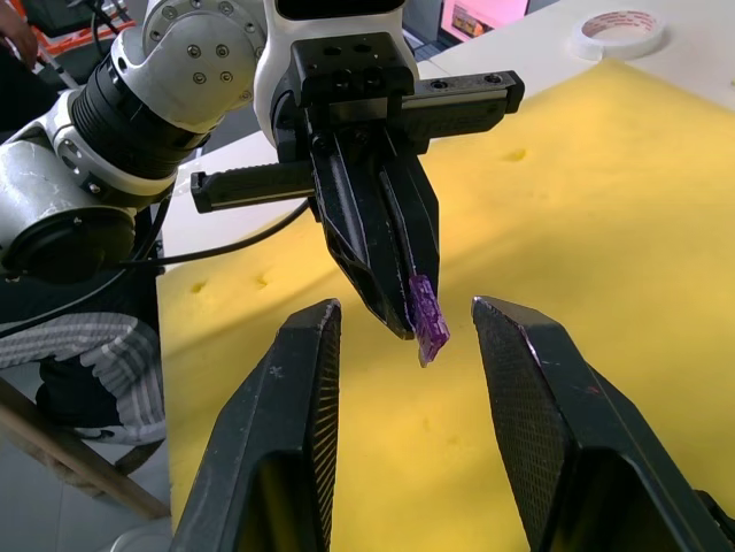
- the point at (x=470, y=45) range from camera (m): 0.565
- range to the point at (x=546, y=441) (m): 0.064
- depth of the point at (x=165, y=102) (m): 0.202
